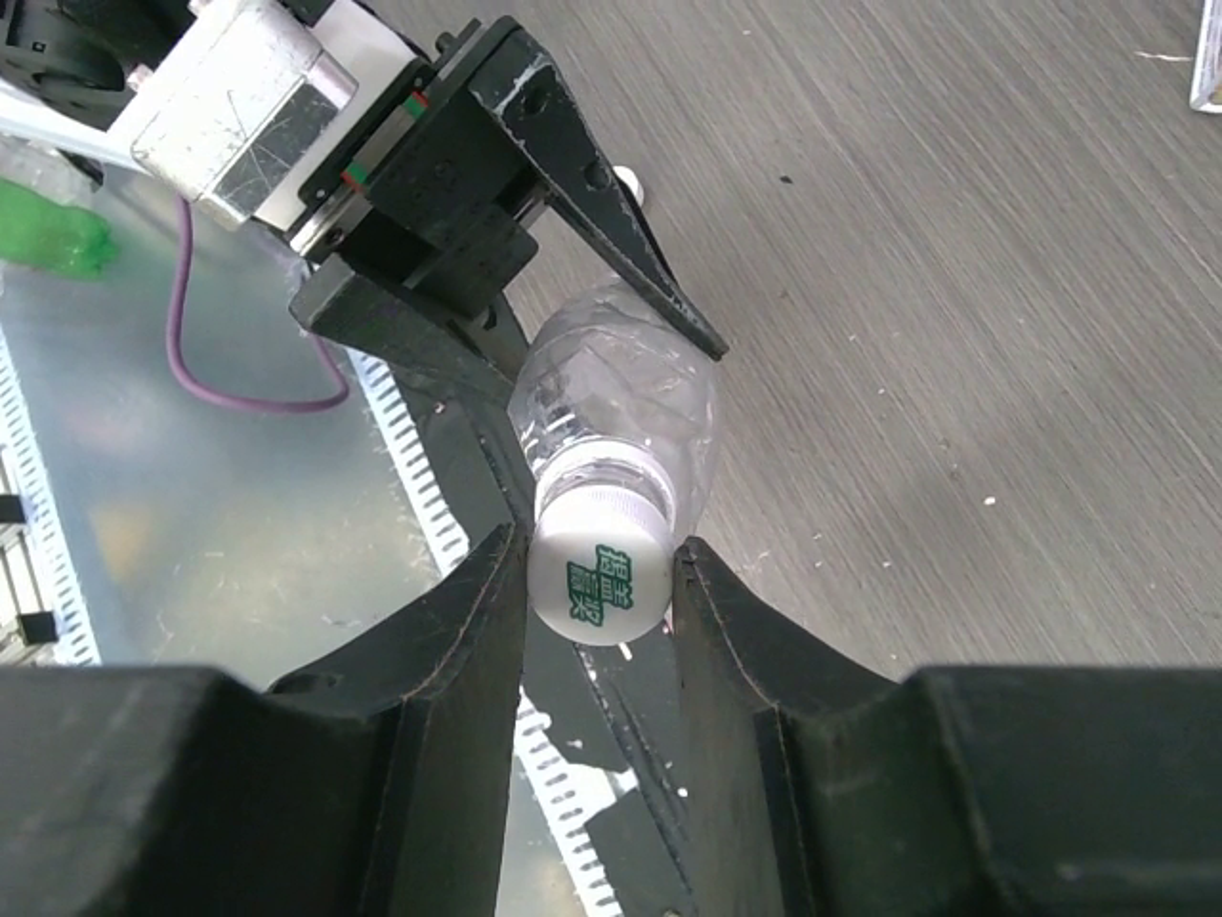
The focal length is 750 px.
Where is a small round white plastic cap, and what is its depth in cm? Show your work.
Position in the image: (600, 562)
Edges: (600, 486), (600, 644)
Size in pixels = 644 - 486 = 158 px
Physical size ≈ 3.1 cm
Distance = focal length * physical size / size in pixels = 750 * 3.1 / 158 = 14.7 cm
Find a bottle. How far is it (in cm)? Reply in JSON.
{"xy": [613, 405], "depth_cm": 18.9}
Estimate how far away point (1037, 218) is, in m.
0.389
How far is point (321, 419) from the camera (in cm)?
55.1
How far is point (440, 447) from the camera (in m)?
0.509
